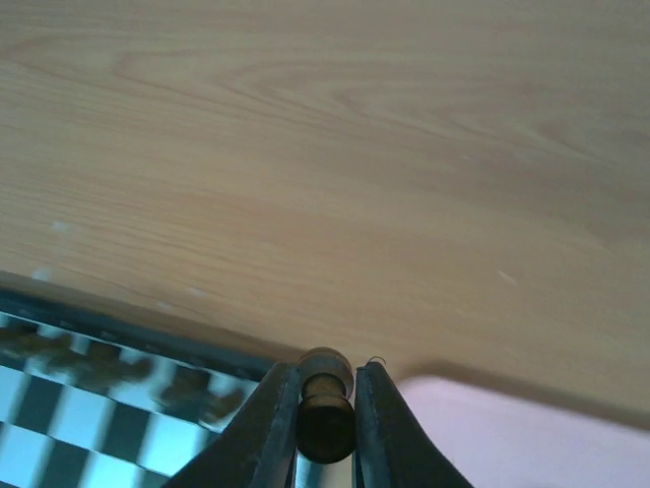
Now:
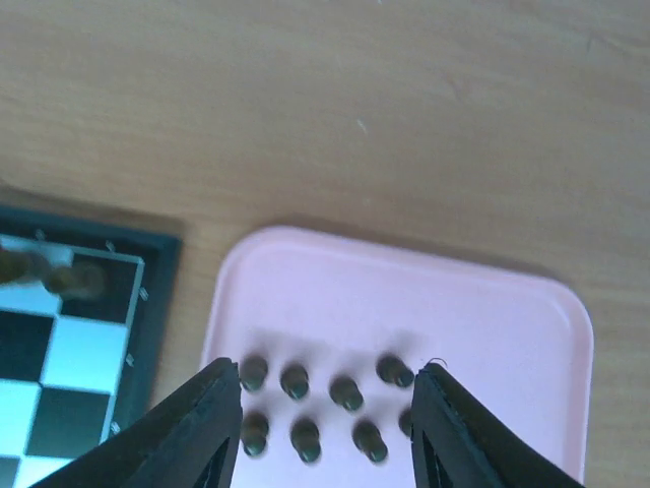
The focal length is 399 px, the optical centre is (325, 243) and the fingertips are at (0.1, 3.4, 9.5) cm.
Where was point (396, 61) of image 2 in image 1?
[538, 214]
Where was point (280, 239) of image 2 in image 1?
[431, 386]
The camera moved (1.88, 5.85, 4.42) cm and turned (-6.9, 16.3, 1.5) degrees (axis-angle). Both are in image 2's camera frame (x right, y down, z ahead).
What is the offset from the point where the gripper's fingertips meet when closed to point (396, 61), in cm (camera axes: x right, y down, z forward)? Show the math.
Same point in image 1: (538, 214)
Lens distortion: small
Corrected for the turn = (538, 214) rotated by (6.9, -16.3, -1.5) degrees = (409, 166)
Shift in y = 166 − 61 = 105 px
Pixels from centre = 166 − 243 = -77 px
Depth = (focal length × move down − pixels from centre × move ahead) / shift = (399 × 5.85 − (-77) × 4.42) / 105 = (2334.15 − (-340.34)) / 105 = 2674.49 / 105 = 25.5 cm
Right of the camera = (x − centre x) × depth / focal length = (396 − 325) × 25.5 / 399 = 4.5 cm
Down from the camera = (y − centre y) × depth / focal length = (61 − 243) × 25.5 / 399 = -11.6 cm
From the fingertips = (right, down, depth) − fingertips = (4.5, -11.6, 25.5) − (0.1, 3.4, 9.5) = (4.4, -15.0, 16.0) cm
Would closing now pinch that exact spot? no
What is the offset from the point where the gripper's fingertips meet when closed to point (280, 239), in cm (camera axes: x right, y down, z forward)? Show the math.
Same point in image 1: (431, 386)
Lens distortion: small
Corrected for the turn = (431, 386) rotated by (6.9, -16.3, -1.5) degrees = (316, 329)
Shift in y = 329 − 239 = 90 px
Pixels from centre = 329 − 243 = 86 px
Depth = (focal length × move down − pixels from centre × move ahead) / shift = (399 × 5.85 − 86 × 4.42) / 90 = (2334.15 − 380.12) / 90 = 1954.03 / 90 = 21.7 cm
Right of the camera = (x − centre x) × depth / focal length = (280 − 325) × 21.7 / 399 = -2.4 cm
Down from the camera = (y − centre y) × depth / focal length = (239 − 243) × 21.7 / 399 = -0.2 cm
From the fingertips = (right, down, depth) − fingertips = (-2.4, -0.2, 21.7) − (0.1, 3.4, 9.5) = (-2.5, -3.6, 12.2) cm
Would closing now pinch that exact spot? no
